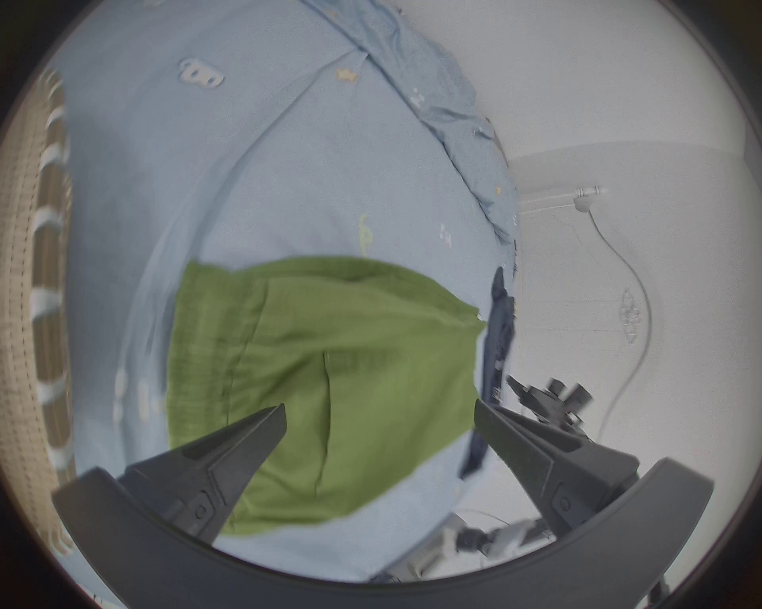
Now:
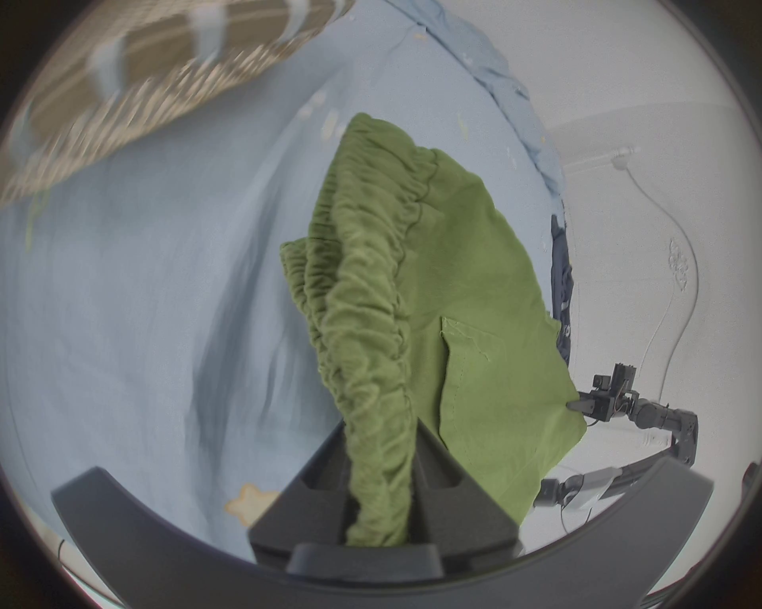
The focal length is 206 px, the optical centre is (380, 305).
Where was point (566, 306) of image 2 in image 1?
[500, 365]
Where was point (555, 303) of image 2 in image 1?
[485, 372]
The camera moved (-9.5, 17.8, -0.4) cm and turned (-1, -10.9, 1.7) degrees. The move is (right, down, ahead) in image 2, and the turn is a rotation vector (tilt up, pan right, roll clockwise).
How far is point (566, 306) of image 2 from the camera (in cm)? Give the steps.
Same point in image 1: (500, 365)
Lens distortion: too large to triangulate
Estimated depth ≈ 53.7 cm
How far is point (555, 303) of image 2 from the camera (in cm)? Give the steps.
Same point in image 1: (485, 372)
Lens distortion: too large to triangulate
Estimated depth ≈ 46.9 cm
